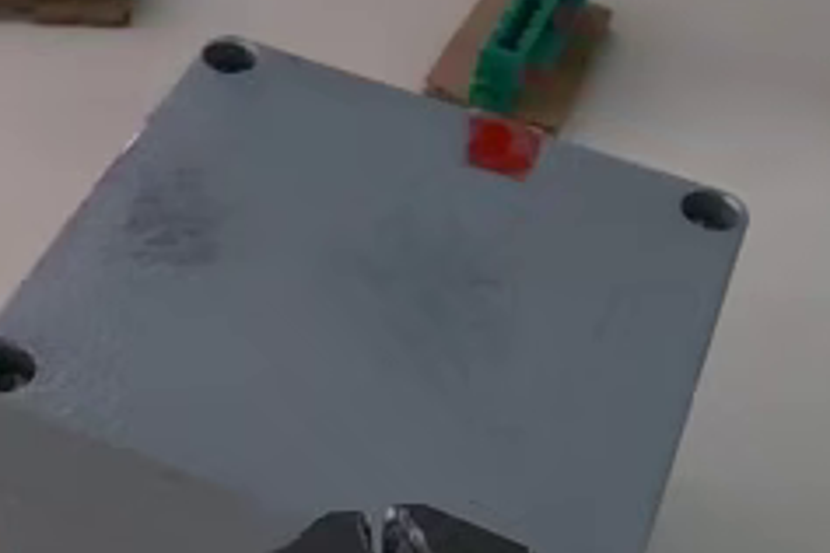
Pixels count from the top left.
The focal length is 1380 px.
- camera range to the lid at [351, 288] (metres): 0.146
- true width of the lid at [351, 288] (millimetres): 67
